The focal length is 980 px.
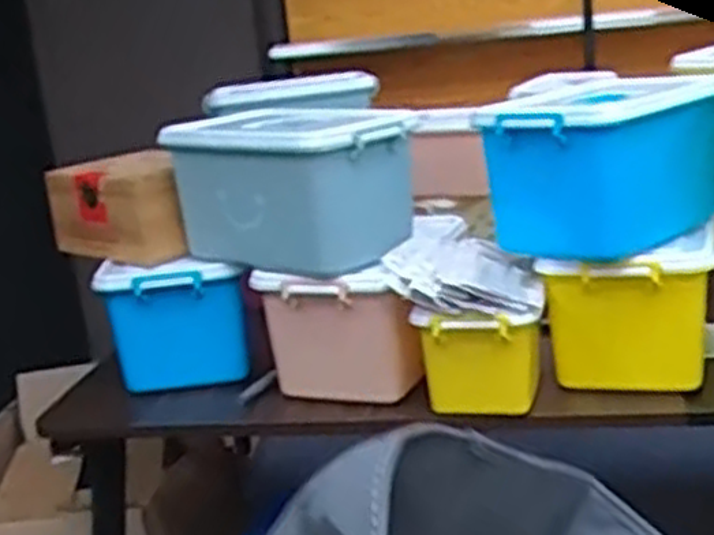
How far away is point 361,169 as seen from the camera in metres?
1.50

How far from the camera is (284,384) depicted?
1697 millimetres

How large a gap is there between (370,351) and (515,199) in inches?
13.74

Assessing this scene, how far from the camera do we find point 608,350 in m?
1.56

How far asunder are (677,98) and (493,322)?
1.434ft

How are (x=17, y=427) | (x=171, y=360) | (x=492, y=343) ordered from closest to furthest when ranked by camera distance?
(x=492, y=343)
(x=171, y=360)
(x=17, y=427)

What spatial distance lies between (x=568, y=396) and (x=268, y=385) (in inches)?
20.56

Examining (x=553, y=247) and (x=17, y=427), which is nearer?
(x=553, y=247)

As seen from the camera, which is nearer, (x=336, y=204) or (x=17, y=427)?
(x=336, y=204)

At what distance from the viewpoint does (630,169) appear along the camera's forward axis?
4.703 feet

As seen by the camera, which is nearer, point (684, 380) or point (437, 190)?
point (684, 380)

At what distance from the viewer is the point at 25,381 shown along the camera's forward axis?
263.0 cm

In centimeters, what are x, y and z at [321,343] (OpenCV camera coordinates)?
(-6.0, 12.8, 164.6)

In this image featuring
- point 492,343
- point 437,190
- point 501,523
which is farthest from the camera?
point 437,190

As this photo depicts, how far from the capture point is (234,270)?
171.2 centimetres

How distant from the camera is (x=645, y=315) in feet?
4.98

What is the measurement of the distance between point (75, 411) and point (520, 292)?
2.716 feet

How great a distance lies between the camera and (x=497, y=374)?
1.50 meters

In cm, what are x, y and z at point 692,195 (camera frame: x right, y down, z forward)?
(54.3, -11.6, 157.2)

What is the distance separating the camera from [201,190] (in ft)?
5.49

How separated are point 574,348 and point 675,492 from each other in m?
0.95

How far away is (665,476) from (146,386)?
4.206ft

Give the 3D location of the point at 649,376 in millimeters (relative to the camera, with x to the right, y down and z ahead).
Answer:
(468, 174, 1556)
